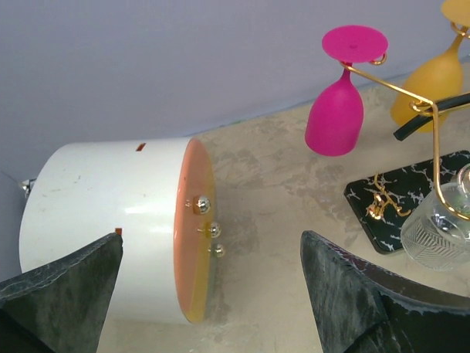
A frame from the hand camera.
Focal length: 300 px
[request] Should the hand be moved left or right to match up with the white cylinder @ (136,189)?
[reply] left
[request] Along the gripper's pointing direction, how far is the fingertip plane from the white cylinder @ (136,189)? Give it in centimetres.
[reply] 12.3
